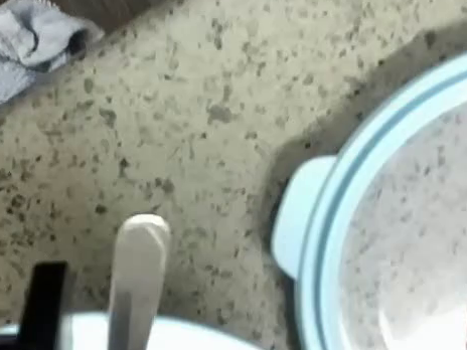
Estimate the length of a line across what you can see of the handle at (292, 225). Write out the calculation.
Actual size ≈ 4.1 cm
Edge pixels: (279, 266), (315, 157)
Size in the image = √((315 - 279)² + (266 - 157)²) = 115 px
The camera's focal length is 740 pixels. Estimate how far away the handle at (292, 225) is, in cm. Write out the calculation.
Depth = focal length · actual size / size in the image = 740 · 4.1 / 115 = 26.4 cm
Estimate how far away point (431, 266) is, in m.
0.283
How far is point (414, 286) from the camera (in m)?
0.284
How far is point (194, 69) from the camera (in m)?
0.270
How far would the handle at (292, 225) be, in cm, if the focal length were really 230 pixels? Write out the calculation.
Depth = focal length · actual size / size in the image = 230 · 4.1 / 115 = 8.2 cm
